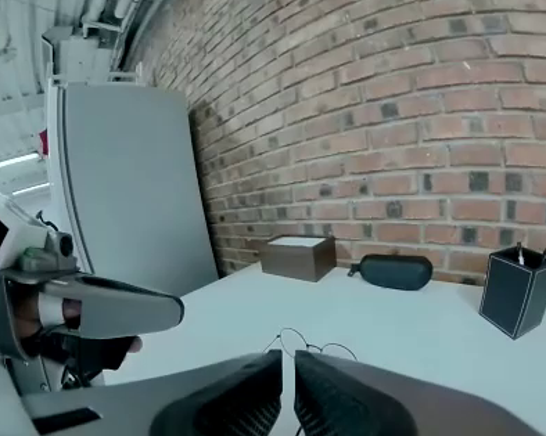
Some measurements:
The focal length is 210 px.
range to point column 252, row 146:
74 cm
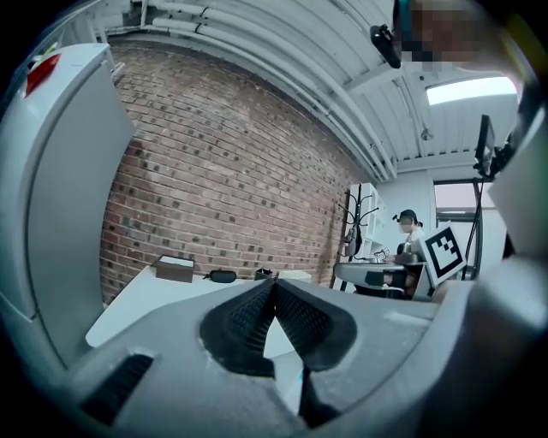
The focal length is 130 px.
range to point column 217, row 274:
69 cm
